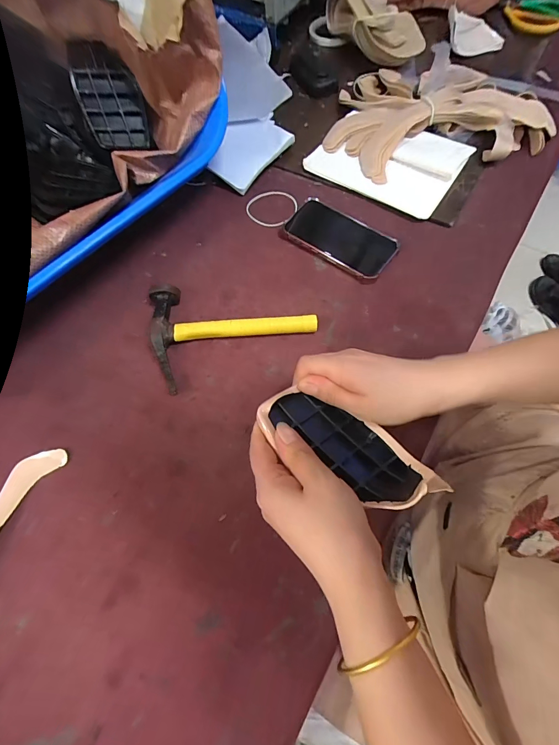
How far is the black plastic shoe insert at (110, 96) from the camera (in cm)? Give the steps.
Opposite edges: (86, 40), (129, 150)
True span ≈ 16.1 cm
Span in the image = sqrt((129 - 86)^2 + (150 - 40)^2) = 118 px
Focal length ≈ 350 px
Distance = focal length * true span / span in the image = 350 * 16.1 / 118 = 47.8 cm
